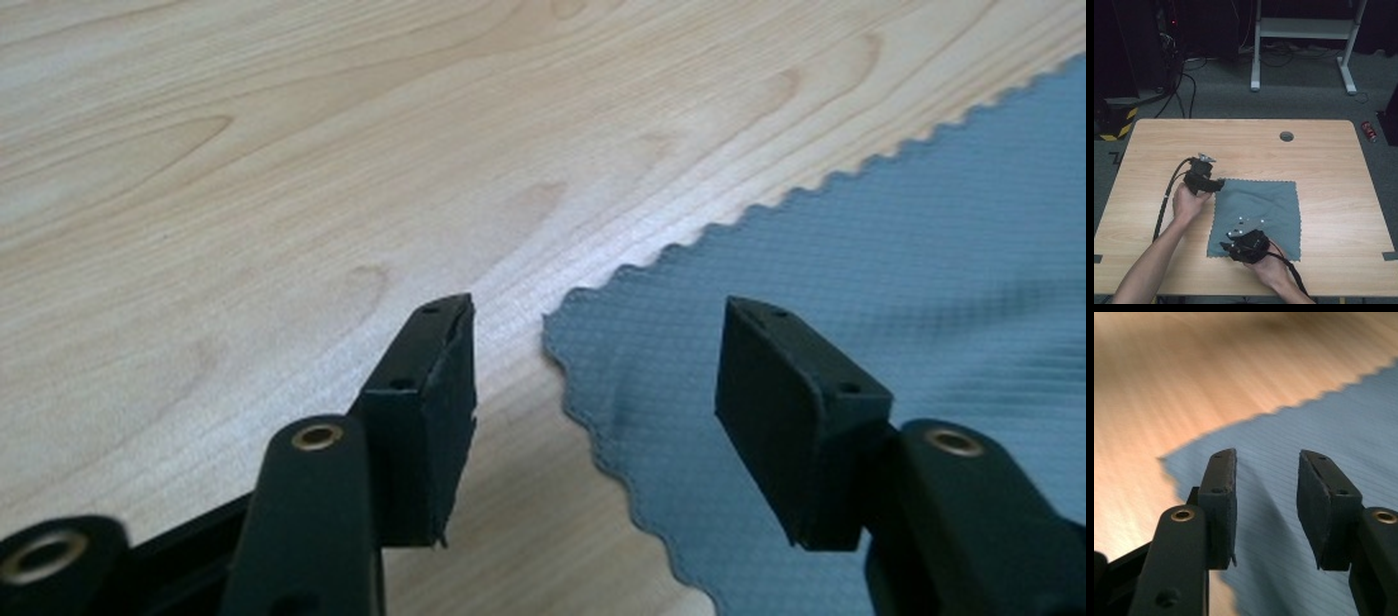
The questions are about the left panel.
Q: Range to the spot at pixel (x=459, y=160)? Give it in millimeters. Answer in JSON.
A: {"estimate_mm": 150}
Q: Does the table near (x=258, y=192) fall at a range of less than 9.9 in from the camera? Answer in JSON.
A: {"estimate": true}
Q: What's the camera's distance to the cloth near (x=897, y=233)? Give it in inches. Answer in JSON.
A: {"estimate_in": 5.8}
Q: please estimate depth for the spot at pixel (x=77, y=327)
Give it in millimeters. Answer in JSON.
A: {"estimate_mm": 128}
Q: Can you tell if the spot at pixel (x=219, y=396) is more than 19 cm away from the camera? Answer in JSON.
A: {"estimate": false}
